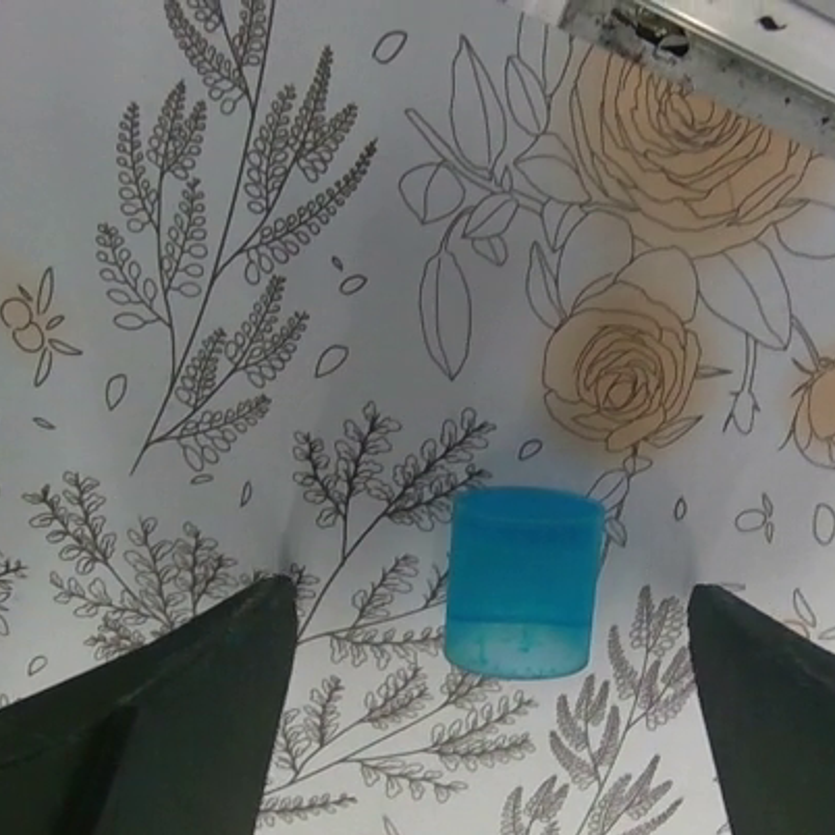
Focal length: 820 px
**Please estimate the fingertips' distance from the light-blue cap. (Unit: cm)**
1.3 centimeters

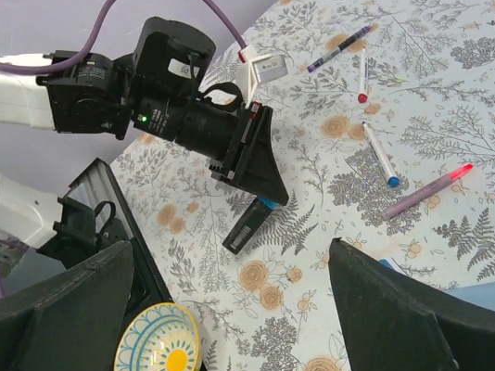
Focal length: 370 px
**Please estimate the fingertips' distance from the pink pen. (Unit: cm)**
32.7 centimeters

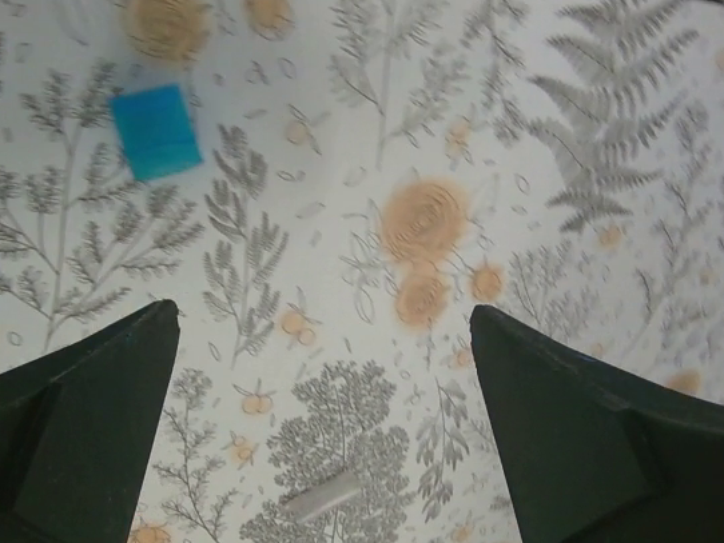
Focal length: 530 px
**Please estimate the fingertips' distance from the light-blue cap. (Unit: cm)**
9.6 centimeters

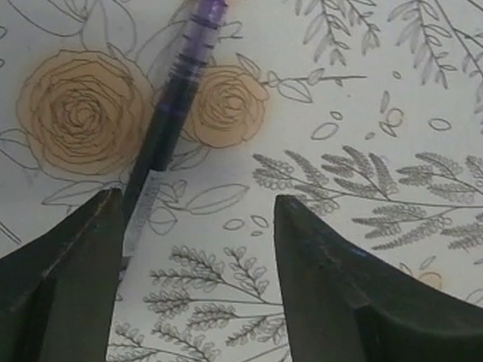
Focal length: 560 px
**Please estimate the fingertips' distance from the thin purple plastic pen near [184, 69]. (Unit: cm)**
3.9 centimeters

